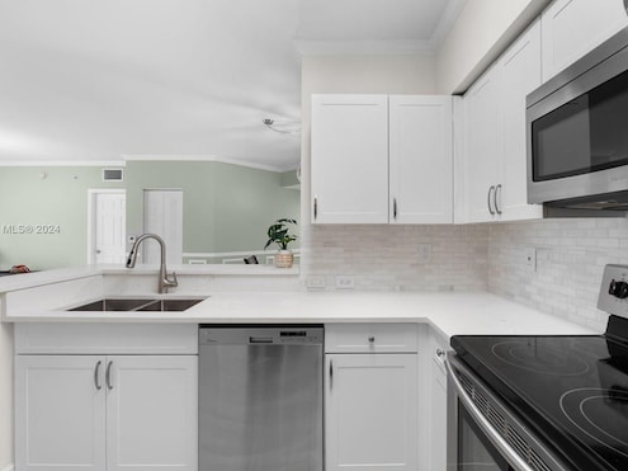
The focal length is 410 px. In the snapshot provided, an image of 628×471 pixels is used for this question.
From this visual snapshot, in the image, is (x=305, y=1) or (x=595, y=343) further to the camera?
(x=305, y=1)

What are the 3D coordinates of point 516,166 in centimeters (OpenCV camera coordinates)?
(79, -27, 163)

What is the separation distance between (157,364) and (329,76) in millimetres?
2025

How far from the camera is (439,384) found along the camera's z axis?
179 centimetres

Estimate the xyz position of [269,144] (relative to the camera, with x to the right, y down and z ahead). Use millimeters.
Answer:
(-658, -1345, 6016)

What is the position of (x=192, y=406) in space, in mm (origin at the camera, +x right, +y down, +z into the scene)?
(-575, 805, 1933)

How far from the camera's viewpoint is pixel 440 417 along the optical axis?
5.76 ft

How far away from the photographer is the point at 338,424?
196 cm

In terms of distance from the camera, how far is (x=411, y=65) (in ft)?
8.90

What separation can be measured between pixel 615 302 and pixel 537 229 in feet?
2.31

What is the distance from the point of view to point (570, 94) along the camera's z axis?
3.61ft

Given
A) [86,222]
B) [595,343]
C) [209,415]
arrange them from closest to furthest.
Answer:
[595,343], [209,415], [86,222]

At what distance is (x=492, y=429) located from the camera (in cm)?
101

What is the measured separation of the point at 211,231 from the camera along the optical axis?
272 inches

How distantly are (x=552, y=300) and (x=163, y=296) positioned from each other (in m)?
2.16

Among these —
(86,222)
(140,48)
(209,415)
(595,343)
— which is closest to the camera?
(595,343)

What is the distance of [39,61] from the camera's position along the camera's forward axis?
3.00 m

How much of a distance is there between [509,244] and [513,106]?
947 millimetres

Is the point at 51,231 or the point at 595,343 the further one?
the point at 51,231

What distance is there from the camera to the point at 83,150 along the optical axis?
21.1 ft

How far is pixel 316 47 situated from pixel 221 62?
2.61 feet

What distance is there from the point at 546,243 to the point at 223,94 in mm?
2960

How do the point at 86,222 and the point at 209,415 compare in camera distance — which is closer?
the point at 209,415
